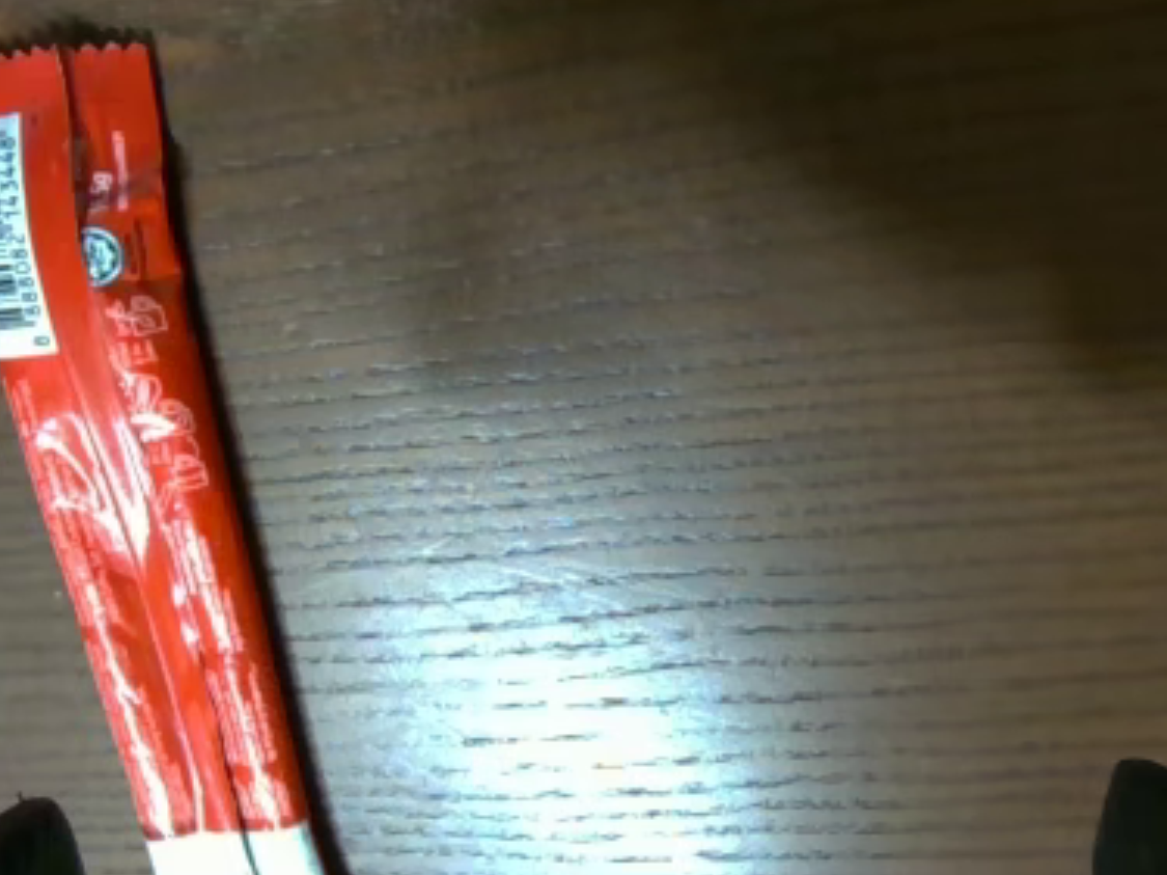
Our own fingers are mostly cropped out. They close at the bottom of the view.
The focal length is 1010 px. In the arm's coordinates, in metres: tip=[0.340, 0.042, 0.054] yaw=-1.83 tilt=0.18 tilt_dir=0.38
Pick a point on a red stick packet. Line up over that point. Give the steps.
Red stick packet: at (45, 126)
Where the gripper would land: (611, 607)
Gap right in the image ≈ -0.077 m
Gap up in the image ≈ 0.069 m
Image right, in the arm's axes = (cos(yaw), sin(yaw)) = (cos(-1.83), sin(-1.83)) = (-0.256, -0.967)
Image up, in the arm's axes = (-sin(yaw), cos(yaw)) = (0.967, -0.256)
Move = gap right × image right + gap up × image up = -0.077 × (-0.256, -0.967) + 0.069 × (0.967, -0.256) = (0.086, 0.057) m
Target = tip + move = (0.340, 0.042) + (0.086, 0.057) = (0.426, 0.099) m
Length of the move = √(0.086² + 0.057²) = 0.103 m
Lined up before moving (within 0.02 m)? 0.103 ≥ 0.02, so no
